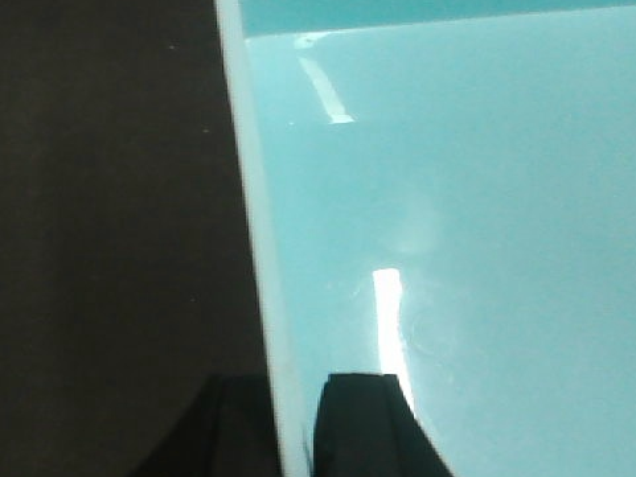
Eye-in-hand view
(1) The light cyan blue bin at column 507, row 246 from the point at column 611, row 245, distance?
Solution: About 3.6 centimetres
(2) Please estimate how far the point at column 86, row 468 lies from the point at column 437, row 247.
Solution: About 32.3 centimetres
(3) How far does the light cyan blue bin at column 507, row 246 lie from the point of view of this shot?
Solution: About 21.8 centimetres
(4) I'd like to know the distance between the point at column 210, row 299 and the point at column 40, row 190.
Solution: About 17.0 centimetres
(5) Is it the point at column 437, row 247 or the point at column 210, row 299 that's closer to the camera?
Solution: The point at column 437, row 247
